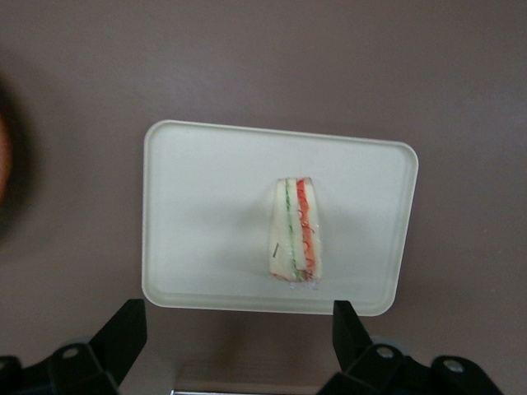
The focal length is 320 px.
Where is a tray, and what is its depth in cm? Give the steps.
Pixel: (199, 206)
Edges: (142, 211), (407, 234)
Span in pixels = √((407 − 142)² + (234 − 211)²) = 266 px
Actual span ≈ 38.6 cm
Depth = focal length × actual span / span in pixels = 320 × 38.6 / 266 = 46.4 cm
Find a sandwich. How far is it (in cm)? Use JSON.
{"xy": [294, 229], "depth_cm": 40.0}
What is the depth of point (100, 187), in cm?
43.4
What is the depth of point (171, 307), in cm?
47.4
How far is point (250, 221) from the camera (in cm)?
45.8
